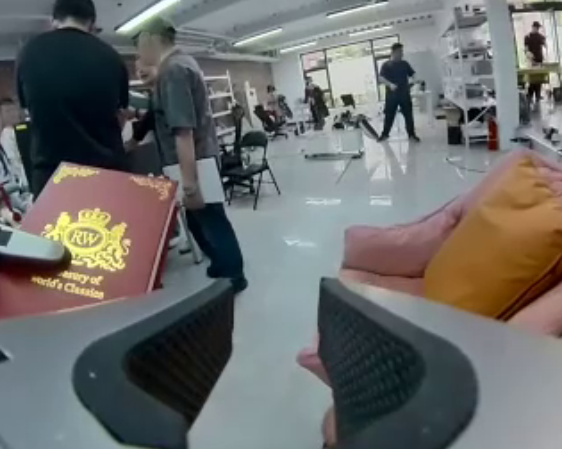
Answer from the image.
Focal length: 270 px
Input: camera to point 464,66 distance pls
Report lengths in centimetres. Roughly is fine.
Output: 288 centimetres
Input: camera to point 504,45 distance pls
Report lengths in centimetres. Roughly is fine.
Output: 222 centimetres
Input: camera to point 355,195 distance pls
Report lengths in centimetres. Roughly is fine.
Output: 281 centimetres
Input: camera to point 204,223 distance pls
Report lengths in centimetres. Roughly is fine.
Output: 147 centimetres
